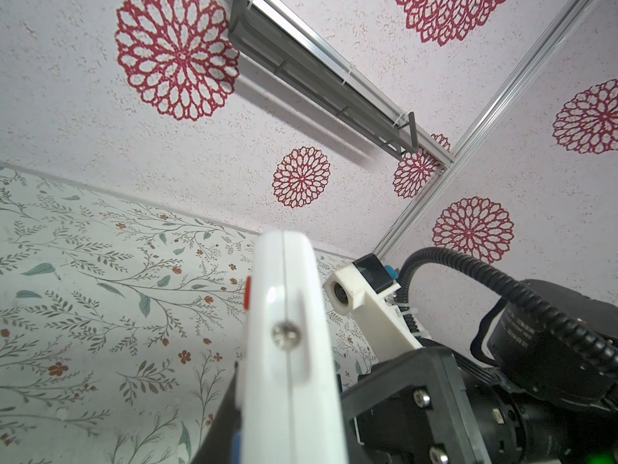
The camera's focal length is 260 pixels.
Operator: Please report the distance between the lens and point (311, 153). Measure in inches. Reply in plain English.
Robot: From the viewpoint of this photo, point (311, 153) is 26.8 in away.
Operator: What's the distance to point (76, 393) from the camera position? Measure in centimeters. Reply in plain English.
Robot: The camera sees point (76, 393) at a depth of 23.3 cm.
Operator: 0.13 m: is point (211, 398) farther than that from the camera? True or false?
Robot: True.
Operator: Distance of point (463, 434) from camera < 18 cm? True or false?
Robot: True.
